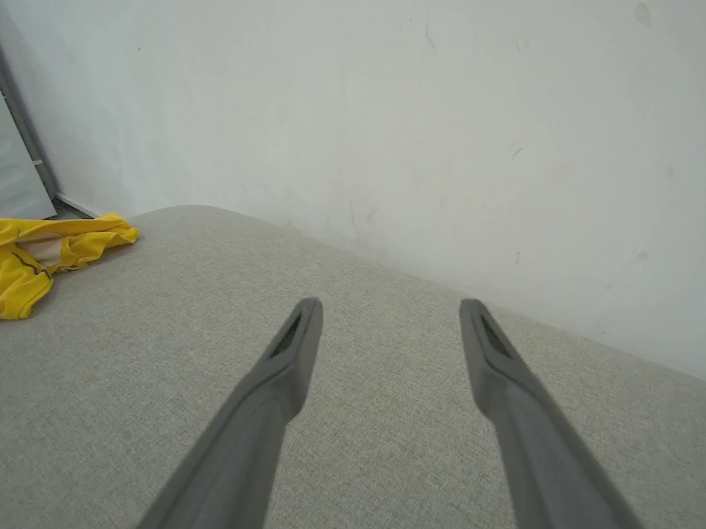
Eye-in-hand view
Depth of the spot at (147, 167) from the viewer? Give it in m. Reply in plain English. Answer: From where the picture was taken, the spot at (147, 167) is about 1.007 metres away.
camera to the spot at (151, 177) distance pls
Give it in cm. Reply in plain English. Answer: From where the picture was taken, the spot at (151, 177) is about 101.9 centimetres away.
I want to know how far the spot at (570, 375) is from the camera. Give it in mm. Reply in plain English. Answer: In camera coordinates, the spot at (570, 375) has a depth of 238 millimetres.
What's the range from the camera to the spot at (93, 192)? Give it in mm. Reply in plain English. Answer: Along the camera's viewing axis, the spot at (93, 192) is 1372 millimetres out.
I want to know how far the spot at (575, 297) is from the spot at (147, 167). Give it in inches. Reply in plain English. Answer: The spot at (147, 167) lies at a distance from the spot at (575, 297) of about 40.7 inches.
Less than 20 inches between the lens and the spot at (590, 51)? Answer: Yep
